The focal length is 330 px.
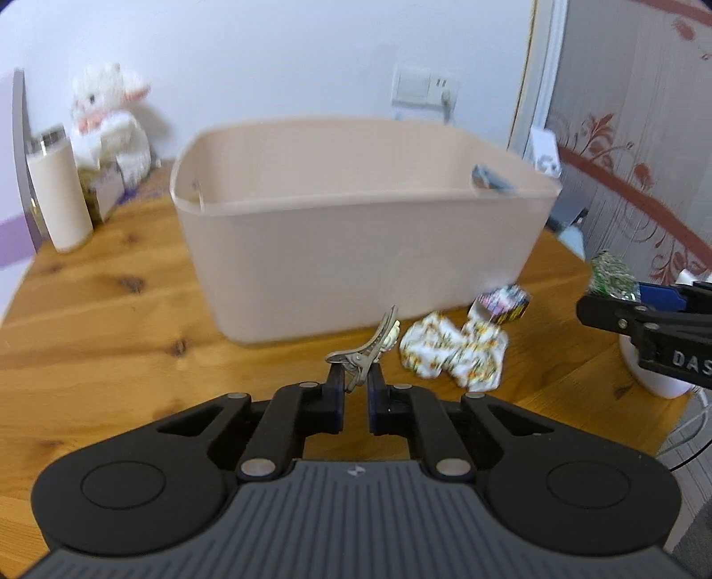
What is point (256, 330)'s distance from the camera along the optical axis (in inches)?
8.43

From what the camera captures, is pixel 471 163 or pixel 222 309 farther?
pixel 471 163

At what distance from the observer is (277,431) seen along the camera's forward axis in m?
0.073

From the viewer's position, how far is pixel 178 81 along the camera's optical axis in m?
0.454

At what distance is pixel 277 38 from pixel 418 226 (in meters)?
0.547

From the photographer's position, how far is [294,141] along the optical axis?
1.034 ft

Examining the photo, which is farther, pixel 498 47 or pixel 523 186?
pixel 498 47

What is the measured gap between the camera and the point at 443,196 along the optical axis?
17.4 centimetres

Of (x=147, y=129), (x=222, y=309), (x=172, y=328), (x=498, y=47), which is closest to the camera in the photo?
(x=222, y=309)

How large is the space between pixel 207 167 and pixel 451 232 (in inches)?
9.17

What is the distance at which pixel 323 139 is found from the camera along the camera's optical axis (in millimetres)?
326

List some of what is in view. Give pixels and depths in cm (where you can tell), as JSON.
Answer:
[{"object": "large beige plastic bin", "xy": [356, 249], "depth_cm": 18.2}, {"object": "cream tumbler", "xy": [60, 205]}, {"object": "small cartoon box", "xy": [505, 303], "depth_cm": 25.7}, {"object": "white plush lamb", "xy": [111, 129], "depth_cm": 35.6}, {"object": "metal hair clip", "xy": [369, 345]}, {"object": "floral scrunchie", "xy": [453, 353], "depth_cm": 21.6}]

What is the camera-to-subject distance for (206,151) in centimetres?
27.0

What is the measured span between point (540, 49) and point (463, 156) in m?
0.672

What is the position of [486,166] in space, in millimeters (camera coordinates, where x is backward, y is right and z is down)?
(-321, 139, -131)

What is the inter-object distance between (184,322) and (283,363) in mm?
94

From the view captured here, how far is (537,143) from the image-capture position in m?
0.589

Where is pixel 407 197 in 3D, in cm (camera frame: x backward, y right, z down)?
(-16.7, 2.7, -4.7)
